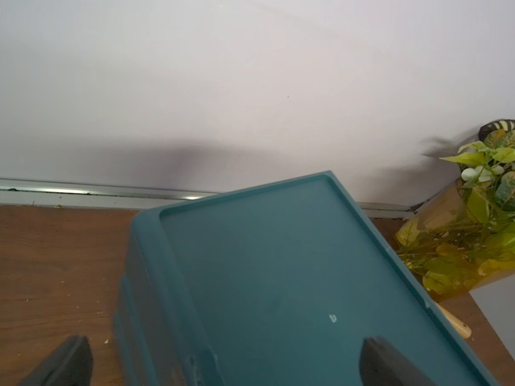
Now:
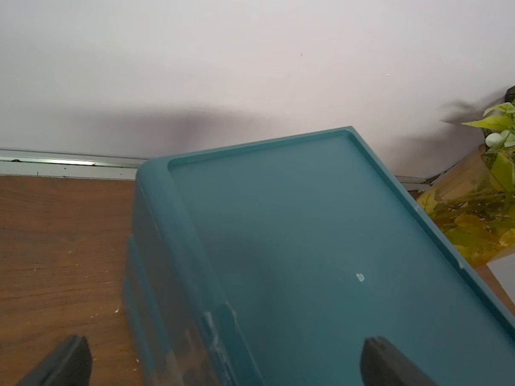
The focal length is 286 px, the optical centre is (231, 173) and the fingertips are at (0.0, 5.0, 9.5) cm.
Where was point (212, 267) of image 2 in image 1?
[197, 313]
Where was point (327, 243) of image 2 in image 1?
[304, 286]
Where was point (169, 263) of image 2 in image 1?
[157, 307]
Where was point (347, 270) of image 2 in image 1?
[321, 312]
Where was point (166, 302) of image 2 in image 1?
[154, 342]
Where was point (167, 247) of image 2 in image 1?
[156, 293]
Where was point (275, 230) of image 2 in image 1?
[256, 274]
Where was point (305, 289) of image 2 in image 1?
[282, 331]
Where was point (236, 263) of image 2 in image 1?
[219, 308]
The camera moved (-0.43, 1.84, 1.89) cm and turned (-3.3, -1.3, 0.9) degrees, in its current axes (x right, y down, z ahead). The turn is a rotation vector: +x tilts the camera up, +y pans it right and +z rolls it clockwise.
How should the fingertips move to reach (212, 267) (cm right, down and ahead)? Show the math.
In image 1: (197, 313)
Lens distortion: small, but non-square pixels can throw off triangulation
Depth ≈ 13.5 cm
Right of the camera ≈ -0.9 cm
Down from the camera ≈ 4.2 cm
From the fingertips = (right, down, depth) − fingertips = (-0.9, 4.2, 13.5) − (0.0, 5.0, 9.5) = (-0.9, -0.8, 4.0) cm
Between the fingers? no
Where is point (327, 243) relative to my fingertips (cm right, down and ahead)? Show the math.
In image 1: (304, 286)
Lens distortion: small, but non-square pixels can throw off triangulation
Depth ≈ 16.7 cm
Right of the camera ≈ 5.6 cm
Down from the camera ≈ 3.8 cm
From the fingertips = (right, down, depth) − fingertips = (5.6, 3.8, 16.7) − (0.0, 5.0, 9.5) = (5.6, -1.2, 7.2) cm
Between the fingers? no
